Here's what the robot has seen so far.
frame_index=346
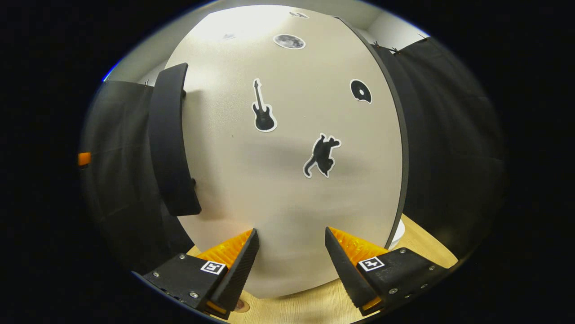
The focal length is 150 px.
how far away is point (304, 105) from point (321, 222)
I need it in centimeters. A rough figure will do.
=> about 16 centimetres
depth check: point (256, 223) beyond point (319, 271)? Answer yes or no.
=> no
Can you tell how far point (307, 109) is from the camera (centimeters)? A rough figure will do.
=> about 14 centimetres
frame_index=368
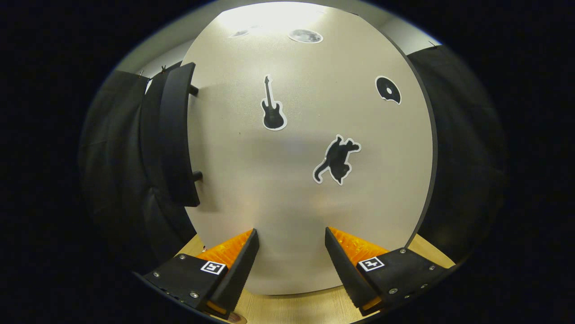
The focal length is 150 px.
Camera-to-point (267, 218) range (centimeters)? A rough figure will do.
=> about 15 centimetres
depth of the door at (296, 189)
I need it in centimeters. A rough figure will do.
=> about 14 centimetres
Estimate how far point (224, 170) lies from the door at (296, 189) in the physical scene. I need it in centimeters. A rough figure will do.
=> about 8 centimetres
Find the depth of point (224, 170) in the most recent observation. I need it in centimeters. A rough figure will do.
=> about 13 centimetres
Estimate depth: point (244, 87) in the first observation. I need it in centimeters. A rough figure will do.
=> about 12 centimetres
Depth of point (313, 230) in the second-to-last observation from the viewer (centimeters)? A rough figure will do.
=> about 16 centimetres
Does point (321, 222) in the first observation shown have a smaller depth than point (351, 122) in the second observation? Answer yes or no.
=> no
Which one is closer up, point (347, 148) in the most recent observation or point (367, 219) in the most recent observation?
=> point (347, 148) in the most recent observation
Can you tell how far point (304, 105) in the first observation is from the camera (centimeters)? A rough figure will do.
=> about 14 centimetres
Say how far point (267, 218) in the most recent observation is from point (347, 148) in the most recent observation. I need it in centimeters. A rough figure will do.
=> about 12 centimetres
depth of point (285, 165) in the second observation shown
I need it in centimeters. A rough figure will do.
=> about 13 centimetres
